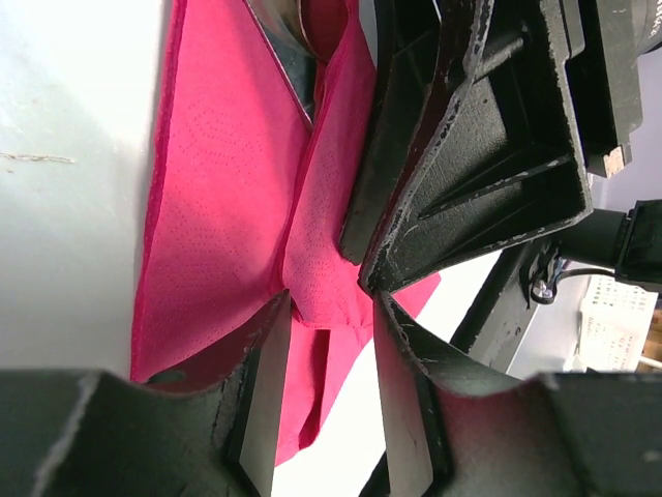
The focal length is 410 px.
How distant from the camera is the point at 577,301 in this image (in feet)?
2.482

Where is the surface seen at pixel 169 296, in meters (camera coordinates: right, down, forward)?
(-0.051, 0.014, 0.125)

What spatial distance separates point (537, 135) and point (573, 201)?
27 millimetres

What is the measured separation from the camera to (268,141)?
141 mm

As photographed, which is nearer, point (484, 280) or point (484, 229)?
point (484, 229)

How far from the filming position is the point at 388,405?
4.21 inches

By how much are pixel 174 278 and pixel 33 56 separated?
0.065m

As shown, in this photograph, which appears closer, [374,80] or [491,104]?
[491,104]

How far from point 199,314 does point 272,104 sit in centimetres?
7.5

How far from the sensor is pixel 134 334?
0.120m

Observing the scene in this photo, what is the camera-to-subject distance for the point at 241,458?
0.072m

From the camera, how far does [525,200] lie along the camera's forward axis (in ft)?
0.486

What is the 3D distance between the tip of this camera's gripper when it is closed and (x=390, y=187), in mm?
55

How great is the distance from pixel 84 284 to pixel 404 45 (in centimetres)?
13.3

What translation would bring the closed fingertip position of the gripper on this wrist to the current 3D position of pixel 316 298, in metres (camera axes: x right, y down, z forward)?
(-0.006, 0.003, 0.026)

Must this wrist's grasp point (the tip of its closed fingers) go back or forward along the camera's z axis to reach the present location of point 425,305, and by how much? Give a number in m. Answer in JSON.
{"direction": "forward", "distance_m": 0.116}

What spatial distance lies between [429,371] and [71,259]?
0.302ft

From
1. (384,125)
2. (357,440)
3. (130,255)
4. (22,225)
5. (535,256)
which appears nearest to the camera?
(22,225)

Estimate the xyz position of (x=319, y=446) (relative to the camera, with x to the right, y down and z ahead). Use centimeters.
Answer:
(-0.8, 10.0, 20.7)

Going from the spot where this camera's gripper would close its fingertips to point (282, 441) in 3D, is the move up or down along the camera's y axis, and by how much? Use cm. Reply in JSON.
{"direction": "down", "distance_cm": 6.6}

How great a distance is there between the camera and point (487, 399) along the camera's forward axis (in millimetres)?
44

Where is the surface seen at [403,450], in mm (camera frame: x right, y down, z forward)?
(14, 42, 84)

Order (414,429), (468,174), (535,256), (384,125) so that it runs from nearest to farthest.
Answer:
(414,429)
(468,174)
(384,125)
(535,256)

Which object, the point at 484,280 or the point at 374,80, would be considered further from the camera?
the point at 484,280

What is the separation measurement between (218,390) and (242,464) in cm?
2.2

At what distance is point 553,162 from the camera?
5.13 inches

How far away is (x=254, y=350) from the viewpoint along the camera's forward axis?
0.090 meters
